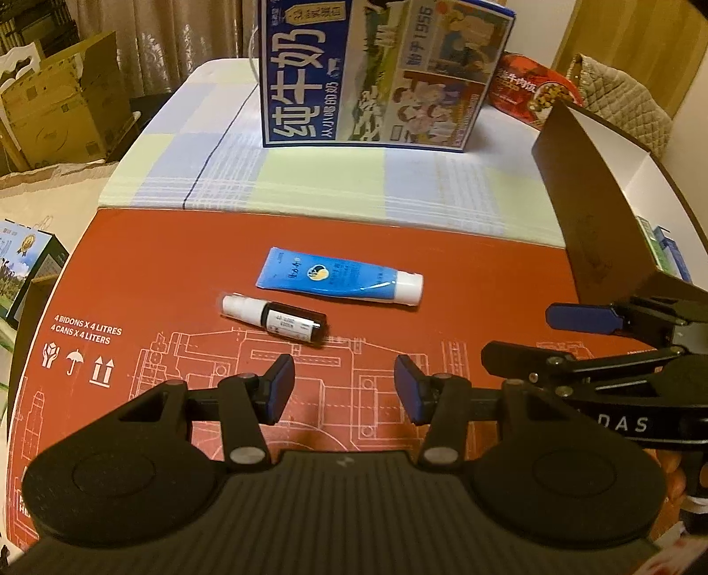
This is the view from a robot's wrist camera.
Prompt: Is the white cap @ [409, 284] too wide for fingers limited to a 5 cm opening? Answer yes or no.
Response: no

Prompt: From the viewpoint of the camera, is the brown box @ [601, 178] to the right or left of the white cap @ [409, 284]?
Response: right

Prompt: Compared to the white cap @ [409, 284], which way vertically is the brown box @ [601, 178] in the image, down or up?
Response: up

